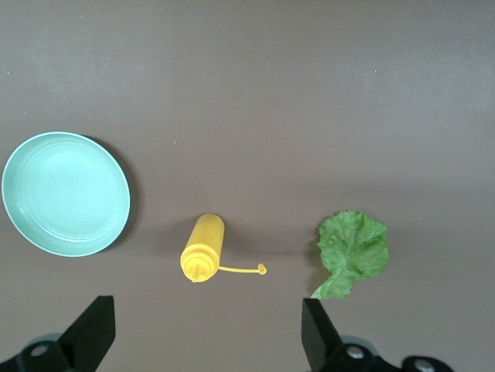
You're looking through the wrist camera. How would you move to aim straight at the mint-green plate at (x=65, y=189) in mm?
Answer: left 249; up 19
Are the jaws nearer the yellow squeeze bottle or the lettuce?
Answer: yellow squeeze bottle
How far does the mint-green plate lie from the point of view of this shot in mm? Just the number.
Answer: 505
